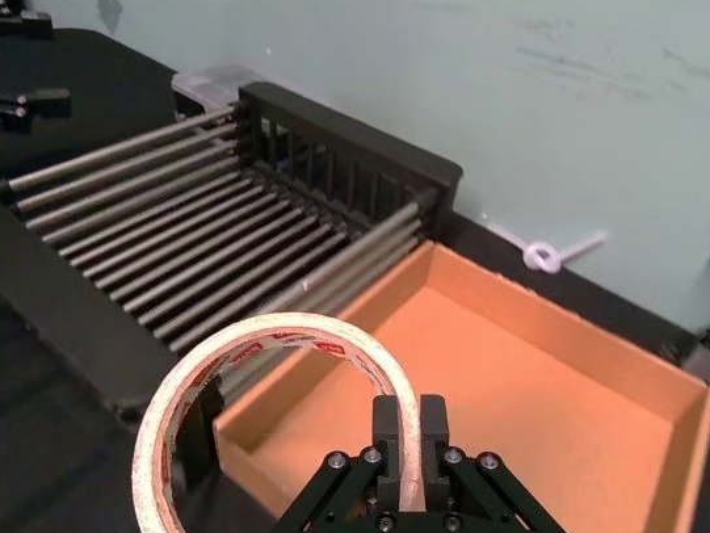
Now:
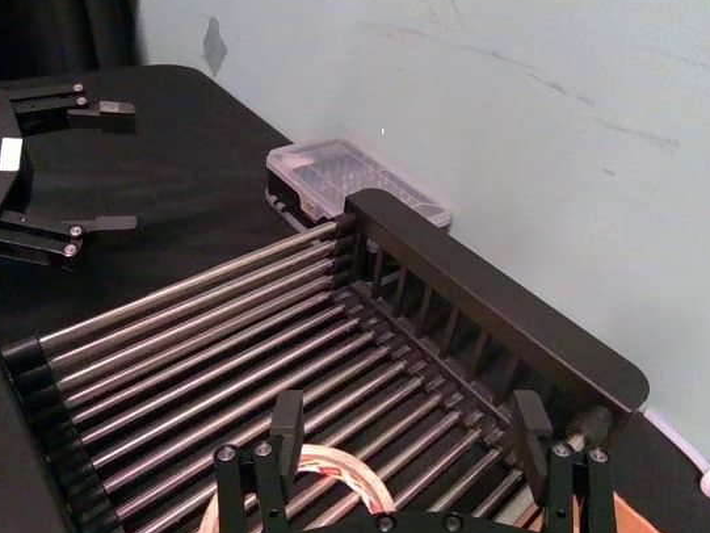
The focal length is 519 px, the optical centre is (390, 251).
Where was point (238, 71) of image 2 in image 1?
[134, 24]
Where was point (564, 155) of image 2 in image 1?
[402, 36]
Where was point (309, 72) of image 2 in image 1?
[200, 12]
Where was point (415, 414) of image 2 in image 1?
[312, 237]
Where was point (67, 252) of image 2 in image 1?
[18, 113]
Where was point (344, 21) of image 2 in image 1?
out of view
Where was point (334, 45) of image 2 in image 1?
out of view
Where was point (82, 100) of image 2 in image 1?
[5, 10]
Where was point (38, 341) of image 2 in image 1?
[8, 183]
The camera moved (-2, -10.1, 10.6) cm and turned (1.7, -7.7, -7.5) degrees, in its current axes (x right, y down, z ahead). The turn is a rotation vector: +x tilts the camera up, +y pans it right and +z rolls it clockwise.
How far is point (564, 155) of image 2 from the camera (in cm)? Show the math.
Same point in image 1: (402, 36)
Lens distortion: small
Without the rotation = (402, 36) rotated by (-1.7, 7.7, 7.5) degrees = (499, 59)
Disparity in y = 59 − 155 = -96 px
Pixels from centre = 59 − 251 = -192 px
Depth = (focal length × move down − pixels from centre × move ahead) ÷ disparity = (519 × (-10.1) − (-192) × 10.6) ÷ (-96) = (-5241.9 − (-2035.2)) ÷ (-96) = -3206.7 ÷ (-96) = 33.4 cm
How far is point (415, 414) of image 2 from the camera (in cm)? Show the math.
Same point in image 1: (312, 237)
Lens distortion: small
Without the rotation = (312, 237) rotated by (-1.7, 7.7, 7.5) degrees = (384, 247)
Disparity in y = 247 − 414 = -167 px
Pixels from centre = 247 − 251 = -4 px
Depth = (focal length × move down − pixels from centre × move ahead) ÷ disparity = (519 × (-10.1) − (-4) × 10.6) ÷ (-167) = (-5241.9 − (-42.4)) ÷ (-167) = -5199.5 ÷ (-167) = 31.1 cm
